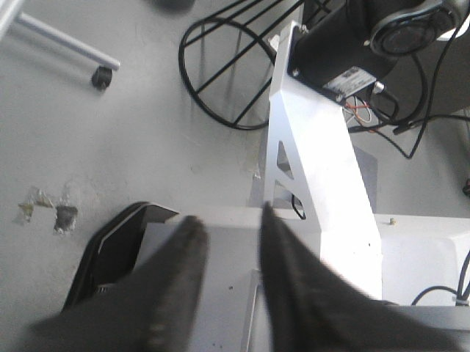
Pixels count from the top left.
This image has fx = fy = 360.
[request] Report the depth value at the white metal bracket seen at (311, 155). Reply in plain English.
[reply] Somewhere near 47 cm.
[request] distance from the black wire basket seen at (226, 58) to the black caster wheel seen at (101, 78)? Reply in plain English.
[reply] Somewhere around 53 cm.
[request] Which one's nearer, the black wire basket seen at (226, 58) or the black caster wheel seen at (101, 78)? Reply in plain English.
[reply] The black caster wheel.
